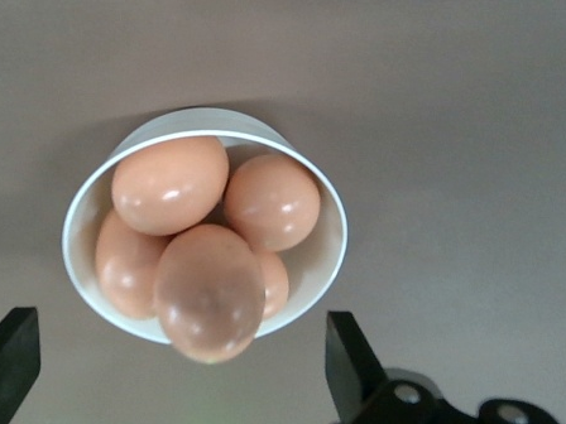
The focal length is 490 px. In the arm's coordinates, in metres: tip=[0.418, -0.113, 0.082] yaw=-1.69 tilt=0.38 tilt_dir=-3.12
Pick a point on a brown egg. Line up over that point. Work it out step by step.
Brown egg: at (209, 285)
Where the gripper would land: (186, 289)
Error right in the picture ≈ 0.008 m
Error up in the picture ≈ 0.001 m
Picture right, in the arm's axes = (cos(yaw), sin(yaw)) = (cos(-1.69), sin(-1.69)) = (-0.119, -0.993)
Picture up, in the arm's axes = (-sin(yaw), cos(yaw)) = (0.993, -0.119)
Move = error right * picture right + error up * picture up = 0.008 * (-0.119, -0.993) + 0.001 * (0.993, -0.119) = (0.000, -0.008) m
Target = tip + move = (0.418, -0.113) + (0.000, -0.008) = (0.418, -0.121) m
Distance to move = sqrt(0.000^2 + (-0.008)^2) = 0.008 m
Lined up to begin with (within 0.02 m)? 0.008 < 0.02, so yes
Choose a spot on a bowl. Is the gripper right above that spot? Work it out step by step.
Bowl: at (312, 261)
Where the gripper would land: (186, 289)
Error right in the picture ≈ 0.059 m
Error up in the picture ≈ -0.026 m (as if seen from straight overhead; perspective puts the point's pixel above the landing spot)
Picture right, in the arm's axes = (cos(yaw), sin(yaw)) = (cos(-1.69), sin(-1.69)) = (-0.119, -0.993)
Picture up, in the arm's axes = (-sin(yaw), cos(yaw)) = (0.993, -0.119)
Move = error right * picture right + error up * picture up = 0.059 * (-0.119, -0.993) + (-0.026) * (0.993, -0.119) = (-0.033, -0.055) m
Target = tip + move = (0.418, -0.113) + (-0.033, -0.055) = (0.385, -0.168) m
Distance to move = sqrt((-0.033)^2 + (-0.055)^2) = 0.064 m
Lined up (within 0.02 m)? 0.064 >= 0.02, so no
